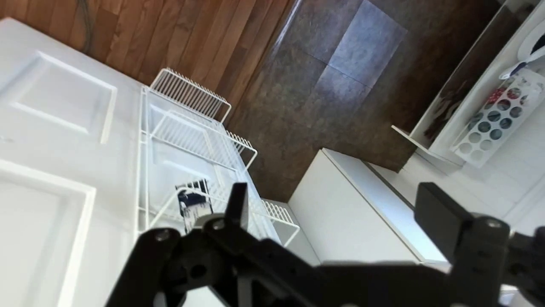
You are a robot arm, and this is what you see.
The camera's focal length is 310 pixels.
Q: How far back from the lens is the surface at (449, 120), in mm? Roughly is fine.
A: Approx. 1341mm
Q: Need depth of the white cabinet @ (353, 212) from the camera. (Unit: mm) Roughly is fine.
A: Approx. 1259mm
Q: Which is at less depth: the surface at (226, 270) or the surface at (265, 279)?
A: The surface at (265, 279)
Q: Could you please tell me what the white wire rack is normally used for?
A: Storing or holding items
Q: Quick one: depth of the surface at (428, 58), in mm? Roughly is fine.
A: Approx. 1481mm
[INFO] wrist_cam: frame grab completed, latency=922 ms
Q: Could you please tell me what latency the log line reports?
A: 922 ms
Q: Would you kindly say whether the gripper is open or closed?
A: Open
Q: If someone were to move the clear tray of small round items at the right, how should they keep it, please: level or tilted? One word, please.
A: Level
